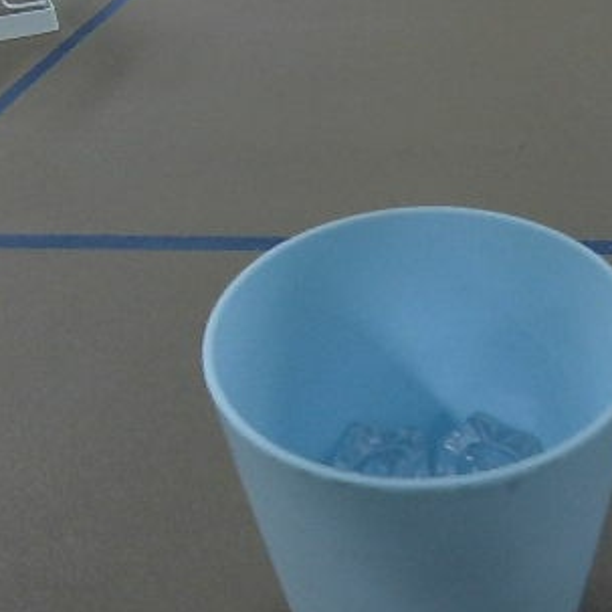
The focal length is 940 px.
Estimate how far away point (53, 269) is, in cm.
34.2
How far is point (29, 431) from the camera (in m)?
0.269
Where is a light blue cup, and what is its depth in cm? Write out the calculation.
Pixel: (431, 590)
Opposite edges: (218, 409), (604, 513)
Apparent size = √((604 − 218)² + (513 − 409)²) = 400 px
Physical size ≈ 6.7 cm
Depth = focal length × physical size ÷ apparent size = 940 × 6.7 ÷ 400 = 15.7 cm
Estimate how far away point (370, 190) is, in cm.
38.7
